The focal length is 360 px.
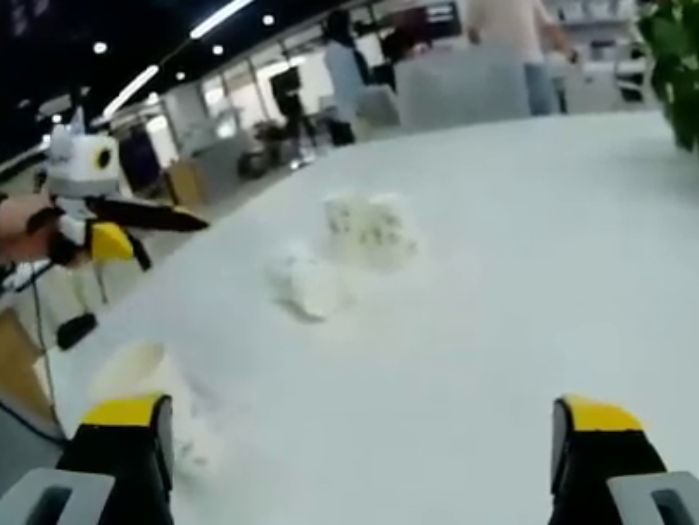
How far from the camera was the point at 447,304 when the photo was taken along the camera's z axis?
1.112 ft

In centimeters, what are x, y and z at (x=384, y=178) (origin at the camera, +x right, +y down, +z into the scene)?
(7.5, -18.2, 78.3)

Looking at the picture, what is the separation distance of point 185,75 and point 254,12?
4.810ft

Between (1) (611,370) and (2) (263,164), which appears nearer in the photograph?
(1) (611,370)

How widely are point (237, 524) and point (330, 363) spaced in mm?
164

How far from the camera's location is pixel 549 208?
1.431 feet

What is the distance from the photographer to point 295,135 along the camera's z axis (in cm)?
491.3

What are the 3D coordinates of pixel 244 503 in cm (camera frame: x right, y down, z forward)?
(-7.3, 16.6, 20.5)

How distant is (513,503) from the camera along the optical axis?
15.7cm

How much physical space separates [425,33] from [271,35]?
3244 millimetres

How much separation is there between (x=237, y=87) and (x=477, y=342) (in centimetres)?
575.6

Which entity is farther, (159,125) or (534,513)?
(159,125)

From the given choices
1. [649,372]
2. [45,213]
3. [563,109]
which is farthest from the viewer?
[563,109]

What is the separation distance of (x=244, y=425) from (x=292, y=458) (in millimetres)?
61

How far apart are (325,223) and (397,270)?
0.833 ft

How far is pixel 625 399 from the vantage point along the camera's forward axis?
0.584 ft

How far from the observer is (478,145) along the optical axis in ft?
2.665

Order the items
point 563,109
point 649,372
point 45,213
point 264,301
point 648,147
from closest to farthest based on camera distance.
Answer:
point 649,372
point 45,213
point 264,301
point 648,147
point 563,109

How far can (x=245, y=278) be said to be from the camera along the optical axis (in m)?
0.537

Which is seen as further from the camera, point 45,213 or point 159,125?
point 159,125

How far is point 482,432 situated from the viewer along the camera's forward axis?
208 mm

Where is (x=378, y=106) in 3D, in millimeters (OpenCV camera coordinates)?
(191, -1026, 2258)

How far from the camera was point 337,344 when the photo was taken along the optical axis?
339mm
